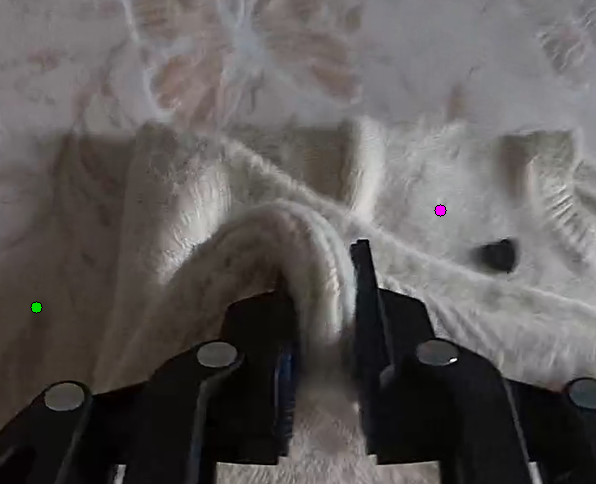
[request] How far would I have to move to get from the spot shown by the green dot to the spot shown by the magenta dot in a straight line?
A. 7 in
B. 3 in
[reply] A. 7 in
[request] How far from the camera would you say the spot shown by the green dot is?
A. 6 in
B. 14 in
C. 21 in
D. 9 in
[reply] A. 6 in
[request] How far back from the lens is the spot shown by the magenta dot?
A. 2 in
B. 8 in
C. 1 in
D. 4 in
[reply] B. 8 in
